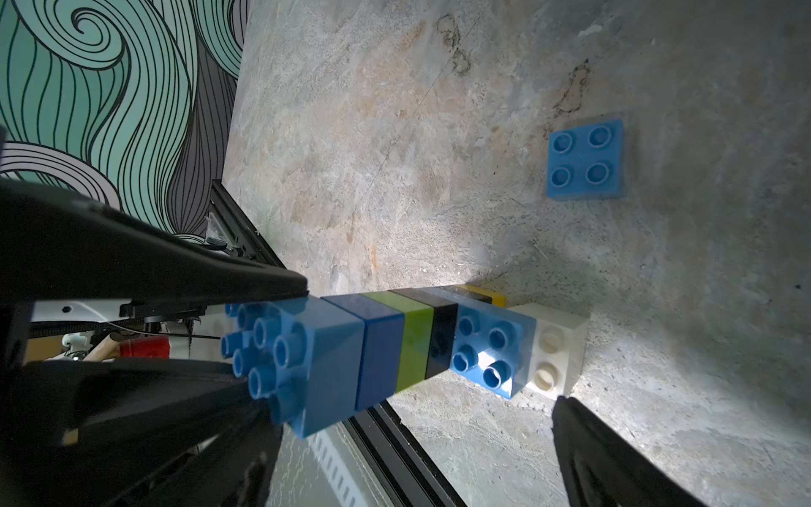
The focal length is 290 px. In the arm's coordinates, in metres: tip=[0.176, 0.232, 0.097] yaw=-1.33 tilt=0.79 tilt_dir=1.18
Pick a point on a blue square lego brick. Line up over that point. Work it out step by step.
Blue square lego brick: pixel (584, 170)
Where the gripper would land: (476, 368)
Gap right in the image ≈ 0.035 m
Gap up in the image ≈ 0.085 m
Image right, in the arm's axes = (cos(yaw), sin(yaw)) = (cos(-1.33), sin(-1.33)) = (0.238, -0.971)
Image up, in the arm's axes = (-sin(yaw), cos(yaw)) = (0.971, 0.238)
Move = gap right × image right + gap up × image up = 0.035 × (0.238, -0.971) + 0.085 × (0.971, 0.238) = (0.091, -0.014) m
New position = tip + move = (0.176, 0.232) + (0.091, -0.014) = (0.267, 0.218) m
Distance to move = √(0.091² + (-0.014)²) = 0.092 m
Lined up to begin with (within 0.02 m)? 0.092 ≥ 0.02, so no
